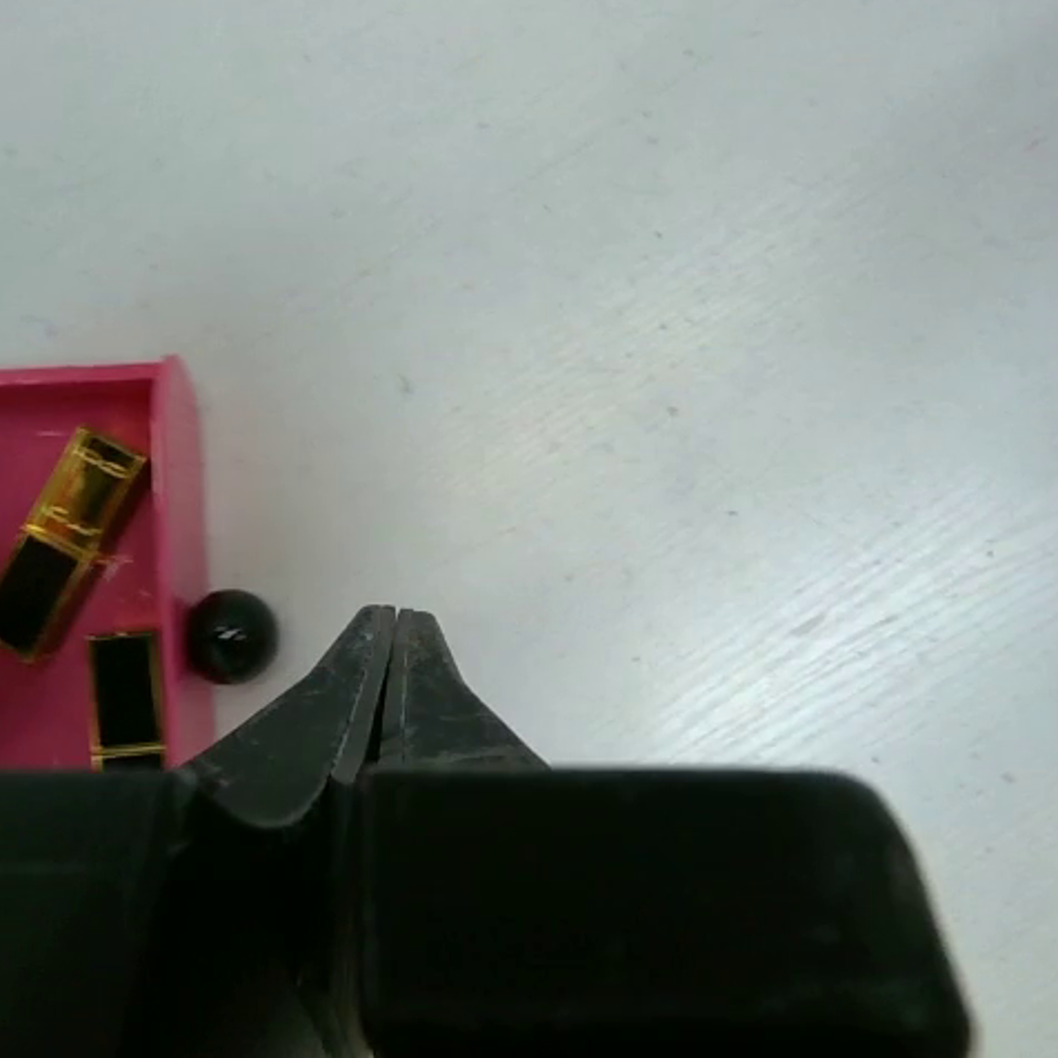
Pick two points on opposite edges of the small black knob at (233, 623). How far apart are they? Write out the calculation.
Physical size ≈ 2.8 cm
Edge pixels: (233, 590), (233, 683)
Size in the image = 683 - 590 = 93 px
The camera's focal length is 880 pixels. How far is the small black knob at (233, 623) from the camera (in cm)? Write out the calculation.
Depth = focal length · physical size / size in the image = 880 · 2.8 / 93 = 26.5 cm
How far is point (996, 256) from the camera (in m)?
0.279
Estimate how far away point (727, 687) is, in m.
0.284
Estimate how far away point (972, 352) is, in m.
0.279
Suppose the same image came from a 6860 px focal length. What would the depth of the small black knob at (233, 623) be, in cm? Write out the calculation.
Depth = focal length · physical size / size in the image = 6860 · 2.8 / 93 = 206.5 cm
